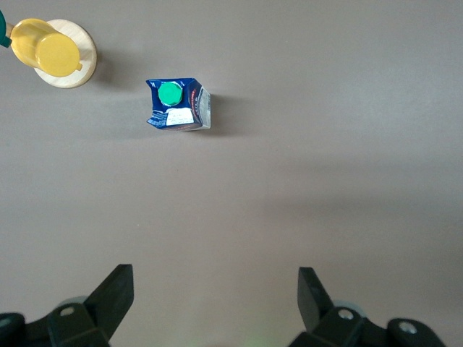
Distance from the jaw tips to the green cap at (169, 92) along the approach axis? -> 238 millimeters or so.
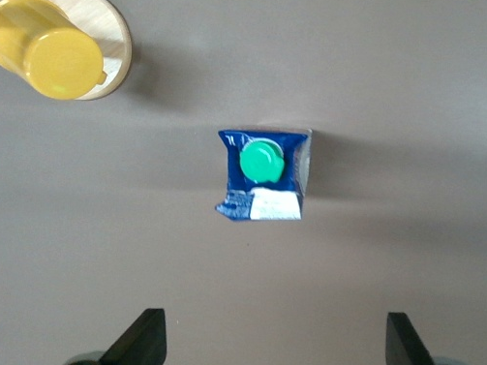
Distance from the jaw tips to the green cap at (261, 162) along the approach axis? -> 128 millimeters or so.
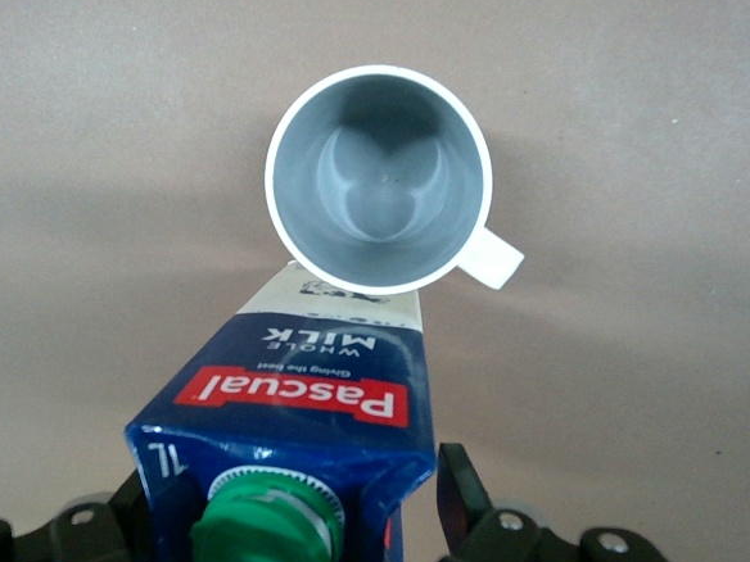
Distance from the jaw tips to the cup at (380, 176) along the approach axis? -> 119 millimeters or so.
